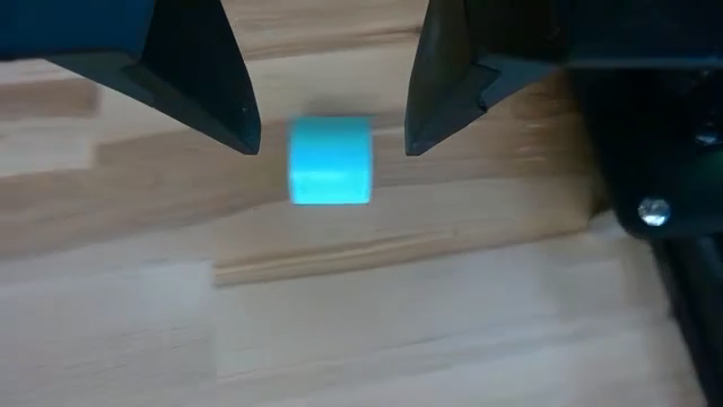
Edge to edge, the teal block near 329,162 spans 3 cm.
